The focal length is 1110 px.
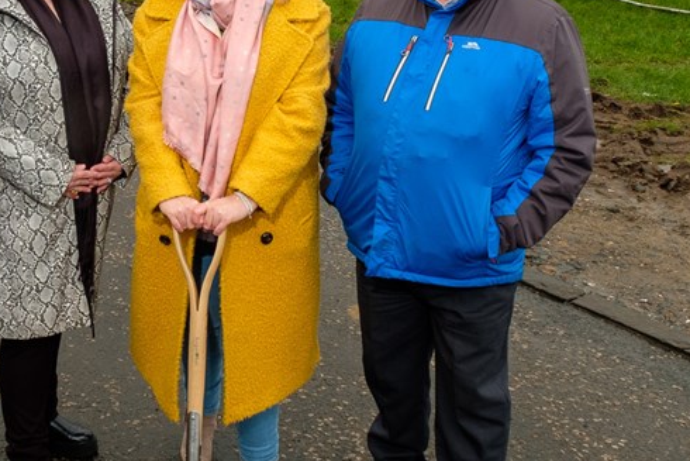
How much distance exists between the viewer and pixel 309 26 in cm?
298

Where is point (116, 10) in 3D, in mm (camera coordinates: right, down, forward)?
(-667, -642, 3178)

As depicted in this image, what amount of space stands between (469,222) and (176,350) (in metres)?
0.90

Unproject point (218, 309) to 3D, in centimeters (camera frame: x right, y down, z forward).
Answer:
(-36, 23, 320)

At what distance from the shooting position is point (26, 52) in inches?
115

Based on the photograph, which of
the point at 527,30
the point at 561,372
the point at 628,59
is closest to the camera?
the point at 527,30

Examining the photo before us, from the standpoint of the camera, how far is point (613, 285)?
17.6 ft

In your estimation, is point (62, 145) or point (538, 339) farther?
point (538, 339)

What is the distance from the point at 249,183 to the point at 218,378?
2.36 feet

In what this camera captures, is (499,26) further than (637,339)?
No

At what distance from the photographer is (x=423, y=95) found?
2.91 m

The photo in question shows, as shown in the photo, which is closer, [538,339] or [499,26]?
[499,26]

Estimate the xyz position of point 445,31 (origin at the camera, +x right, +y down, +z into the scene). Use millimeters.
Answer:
(255, -514, 2917)

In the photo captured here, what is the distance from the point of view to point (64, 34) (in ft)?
9.86

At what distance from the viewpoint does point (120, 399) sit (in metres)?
4.08

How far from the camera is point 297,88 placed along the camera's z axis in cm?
299

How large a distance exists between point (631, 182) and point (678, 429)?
2762 mm

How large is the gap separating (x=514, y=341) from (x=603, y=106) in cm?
382

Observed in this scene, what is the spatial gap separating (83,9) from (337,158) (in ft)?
2.75

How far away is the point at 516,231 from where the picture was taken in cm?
292

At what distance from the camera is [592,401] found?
4.35m

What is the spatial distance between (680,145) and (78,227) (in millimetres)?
5089

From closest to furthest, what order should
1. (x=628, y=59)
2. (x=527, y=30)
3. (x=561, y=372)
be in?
(x=527, y=30)
(x=561, y=372)
(x=628, y=59)
